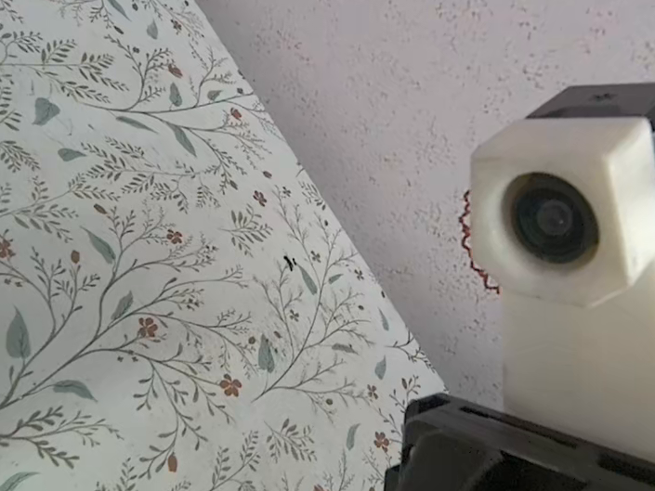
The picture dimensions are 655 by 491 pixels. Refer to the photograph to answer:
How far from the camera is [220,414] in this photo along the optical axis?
0.461 m

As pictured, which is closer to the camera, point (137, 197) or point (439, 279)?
point (137, 197)

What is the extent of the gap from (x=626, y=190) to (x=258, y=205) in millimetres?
520

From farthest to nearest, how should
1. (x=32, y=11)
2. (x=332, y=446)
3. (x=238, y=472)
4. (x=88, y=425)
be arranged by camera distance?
(x=32, y=11) → (x=332, y=446) → (x=238, y=472) → (x=88, y=425)

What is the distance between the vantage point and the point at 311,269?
2.052 feet

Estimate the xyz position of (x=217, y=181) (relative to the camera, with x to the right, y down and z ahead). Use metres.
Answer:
(-0.105, -0.056, 0.599)

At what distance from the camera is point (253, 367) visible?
1.662ft

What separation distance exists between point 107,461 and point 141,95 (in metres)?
0.330

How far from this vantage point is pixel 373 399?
58.6 cm

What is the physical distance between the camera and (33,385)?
0.381m

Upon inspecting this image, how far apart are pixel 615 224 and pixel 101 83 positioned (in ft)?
1.745

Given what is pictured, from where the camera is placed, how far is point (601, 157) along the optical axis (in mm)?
114

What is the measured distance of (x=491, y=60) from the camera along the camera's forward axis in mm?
640

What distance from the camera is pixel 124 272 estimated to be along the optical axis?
0.470 m

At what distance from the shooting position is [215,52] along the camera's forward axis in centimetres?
71.4

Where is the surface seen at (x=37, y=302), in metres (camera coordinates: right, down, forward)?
(-0.188, 0.035, 0.412)

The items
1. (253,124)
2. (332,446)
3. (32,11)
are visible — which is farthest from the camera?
(253,124)

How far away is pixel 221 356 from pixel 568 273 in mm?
392

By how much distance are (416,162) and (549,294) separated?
1.914ft

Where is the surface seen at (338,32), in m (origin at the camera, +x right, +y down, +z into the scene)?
(0.012, -0.229, 0.722)

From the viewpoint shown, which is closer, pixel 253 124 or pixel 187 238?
pixel 187 238

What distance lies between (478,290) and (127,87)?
1.361 feet

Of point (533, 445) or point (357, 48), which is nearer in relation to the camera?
point (533, 445)
